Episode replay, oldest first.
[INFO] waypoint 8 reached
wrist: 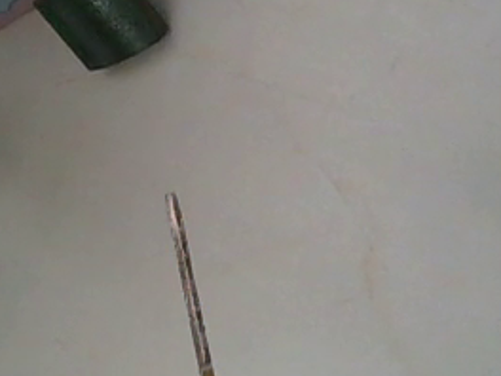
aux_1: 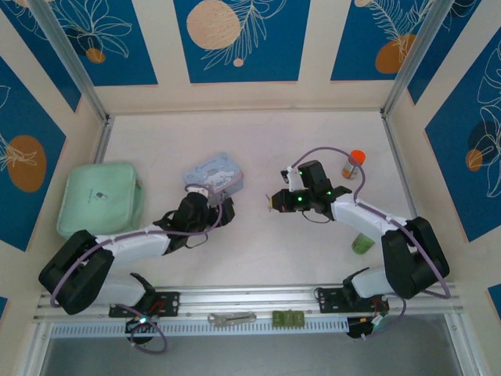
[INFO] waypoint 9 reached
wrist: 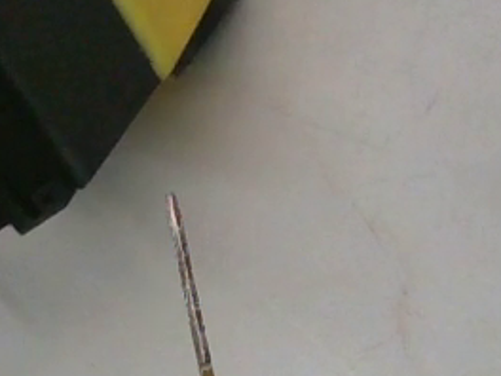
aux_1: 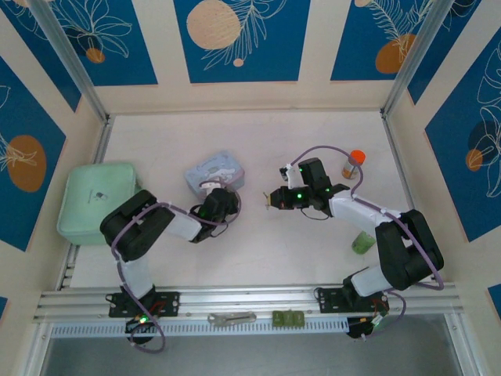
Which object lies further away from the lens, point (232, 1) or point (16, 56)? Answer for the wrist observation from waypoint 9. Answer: point (232, 1)
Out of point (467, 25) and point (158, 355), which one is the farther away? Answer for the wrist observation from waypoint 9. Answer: point (158, 355)
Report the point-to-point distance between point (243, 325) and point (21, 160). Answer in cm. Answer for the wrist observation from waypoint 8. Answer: 11.3 cm
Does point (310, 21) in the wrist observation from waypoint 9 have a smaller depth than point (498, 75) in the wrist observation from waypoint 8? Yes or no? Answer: no
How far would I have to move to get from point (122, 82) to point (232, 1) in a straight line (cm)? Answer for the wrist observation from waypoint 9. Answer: 5.2 cm
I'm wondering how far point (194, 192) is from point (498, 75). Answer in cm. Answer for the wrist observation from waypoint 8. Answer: 9.2 cm
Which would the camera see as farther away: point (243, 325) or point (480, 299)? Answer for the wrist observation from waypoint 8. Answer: point (243, 325)
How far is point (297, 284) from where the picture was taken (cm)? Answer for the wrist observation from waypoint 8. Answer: 19.6 cm
